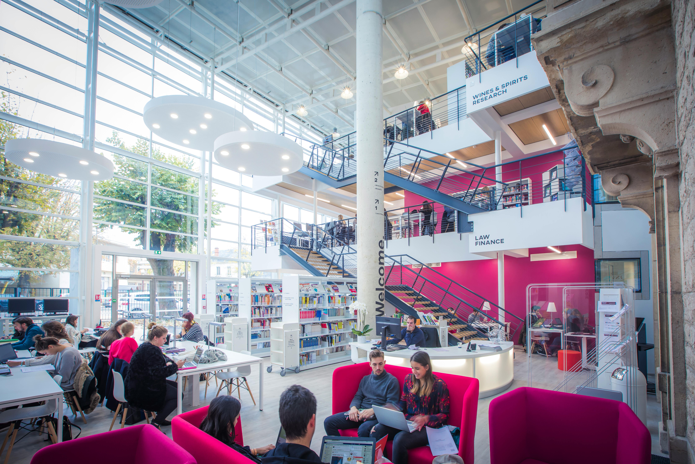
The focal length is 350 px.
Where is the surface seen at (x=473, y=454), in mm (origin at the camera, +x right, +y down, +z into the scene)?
(1143, 2010, 3170)

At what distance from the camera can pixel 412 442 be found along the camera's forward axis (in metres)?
2.99

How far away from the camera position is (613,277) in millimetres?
9016

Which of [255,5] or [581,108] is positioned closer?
[581,108]

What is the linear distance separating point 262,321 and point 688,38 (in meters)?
9.68

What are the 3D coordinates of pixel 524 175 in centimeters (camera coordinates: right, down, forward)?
(600, -190, 1190)

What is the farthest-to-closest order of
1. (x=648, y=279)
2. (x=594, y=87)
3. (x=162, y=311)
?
(x=162, y=311) → (x=648, y=279) → (x=594, y=87)

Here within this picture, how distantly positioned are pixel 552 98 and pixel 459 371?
7.05 m

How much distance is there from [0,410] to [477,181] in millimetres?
13336

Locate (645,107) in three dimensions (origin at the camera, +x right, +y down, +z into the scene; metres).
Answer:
(1.96, -0.82, 2.31)

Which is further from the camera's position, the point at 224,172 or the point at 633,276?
the point at 224,172

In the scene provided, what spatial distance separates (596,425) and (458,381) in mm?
1078

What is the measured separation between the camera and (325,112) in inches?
676

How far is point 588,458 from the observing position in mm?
2684

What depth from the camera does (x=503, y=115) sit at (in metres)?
9.52

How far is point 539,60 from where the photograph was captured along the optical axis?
2.61 m

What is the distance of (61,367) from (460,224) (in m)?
8.85

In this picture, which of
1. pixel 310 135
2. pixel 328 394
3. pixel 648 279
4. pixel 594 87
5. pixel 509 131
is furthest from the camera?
pixel 310 135

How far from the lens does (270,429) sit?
4.54 m

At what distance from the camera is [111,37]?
469 inches

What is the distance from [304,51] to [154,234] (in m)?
8.78

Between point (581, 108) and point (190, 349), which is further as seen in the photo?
point (190, 349)

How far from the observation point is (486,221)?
873 cm
